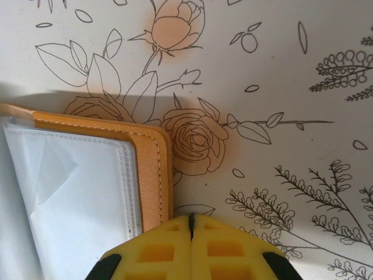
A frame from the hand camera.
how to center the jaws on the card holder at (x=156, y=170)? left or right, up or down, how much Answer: The offset is 1.2 cm left and 2.9 cm up.
